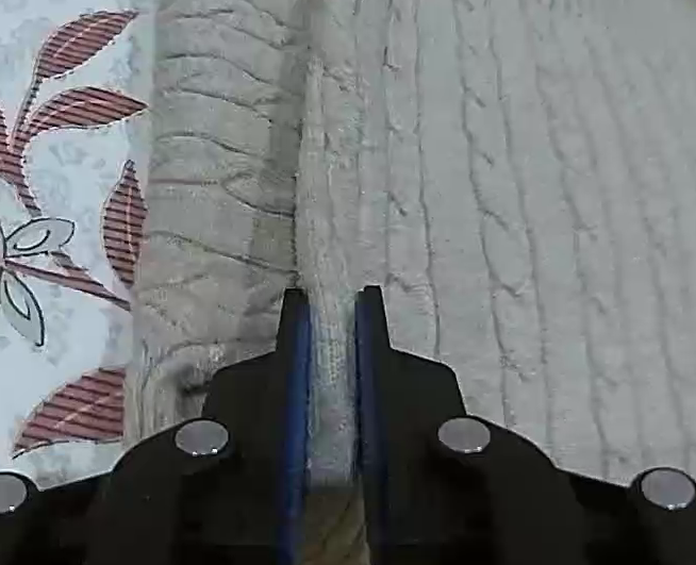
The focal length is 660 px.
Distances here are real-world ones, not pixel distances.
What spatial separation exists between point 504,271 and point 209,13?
0.099 metres

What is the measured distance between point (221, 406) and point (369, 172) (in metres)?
0.080

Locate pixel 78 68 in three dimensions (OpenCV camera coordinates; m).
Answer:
(-0.072, -0.054, 0.158)

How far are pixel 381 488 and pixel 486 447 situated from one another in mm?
14

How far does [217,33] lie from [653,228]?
140mm

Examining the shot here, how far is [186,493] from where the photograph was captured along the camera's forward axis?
7.5 cm

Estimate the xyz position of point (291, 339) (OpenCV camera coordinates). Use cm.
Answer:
(-0.9, 0.9, 10.6)

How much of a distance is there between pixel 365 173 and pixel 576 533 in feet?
0.343

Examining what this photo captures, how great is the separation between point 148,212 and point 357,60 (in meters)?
0.069

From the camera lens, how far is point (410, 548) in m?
0.073

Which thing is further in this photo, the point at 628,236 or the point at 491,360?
the point at 628,236

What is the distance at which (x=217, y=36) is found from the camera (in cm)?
15.3

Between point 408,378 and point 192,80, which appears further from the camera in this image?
point 192,80

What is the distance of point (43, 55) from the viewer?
15.5 cm

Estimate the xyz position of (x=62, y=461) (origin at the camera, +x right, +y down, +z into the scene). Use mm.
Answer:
(-55, 38, 119)

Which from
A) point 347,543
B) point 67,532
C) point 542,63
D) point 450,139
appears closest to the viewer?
point 67,532

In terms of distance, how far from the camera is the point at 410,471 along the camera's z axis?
82 millimetres

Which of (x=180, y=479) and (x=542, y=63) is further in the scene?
(x=542, y=63)

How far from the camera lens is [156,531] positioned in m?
0.068

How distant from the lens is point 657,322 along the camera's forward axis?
175 mm

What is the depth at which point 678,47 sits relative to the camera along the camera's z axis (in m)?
0.249

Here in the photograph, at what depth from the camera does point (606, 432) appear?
155mm

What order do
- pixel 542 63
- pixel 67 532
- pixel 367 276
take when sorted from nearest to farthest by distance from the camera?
pixel 67 532 < pixel 367 276 < pixel 542 63
